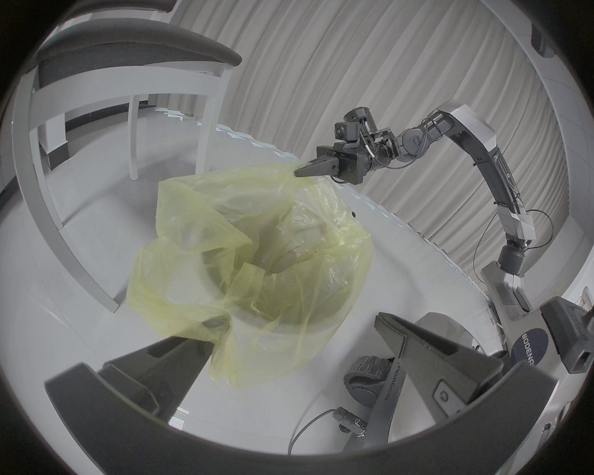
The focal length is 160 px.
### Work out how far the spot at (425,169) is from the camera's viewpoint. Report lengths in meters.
1.028 m

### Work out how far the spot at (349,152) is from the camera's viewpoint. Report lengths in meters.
0.223 m

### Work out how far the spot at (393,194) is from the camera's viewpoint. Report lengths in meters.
1.243 m

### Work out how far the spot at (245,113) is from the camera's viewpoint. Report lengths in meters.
1.062 m

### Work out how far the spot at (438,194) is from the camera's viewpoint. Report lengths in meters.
1.114 m

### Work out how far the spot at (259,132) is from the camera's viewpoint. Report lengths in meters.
1.135 m

